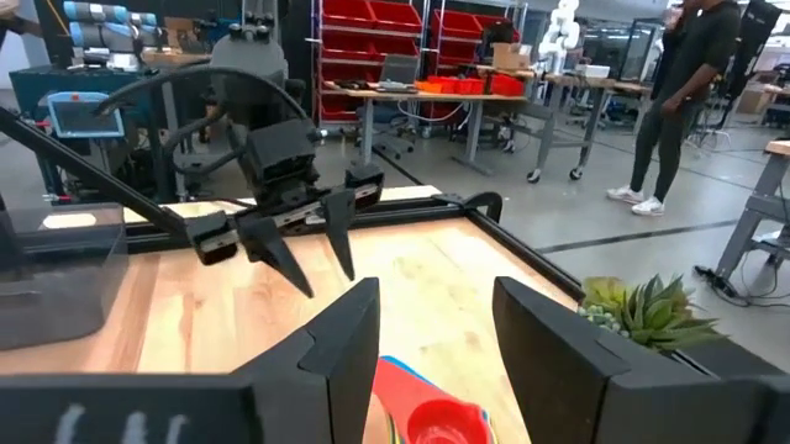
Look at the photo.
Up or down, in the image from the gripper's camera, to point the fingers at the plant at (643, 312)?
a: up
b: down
b

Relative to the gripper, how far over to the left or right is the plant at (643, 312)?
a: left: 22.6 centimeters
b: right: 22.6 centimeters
b

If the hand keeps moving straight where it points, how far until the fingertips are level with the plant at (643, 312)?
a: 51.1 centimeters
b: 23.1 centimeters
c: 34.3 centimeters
b

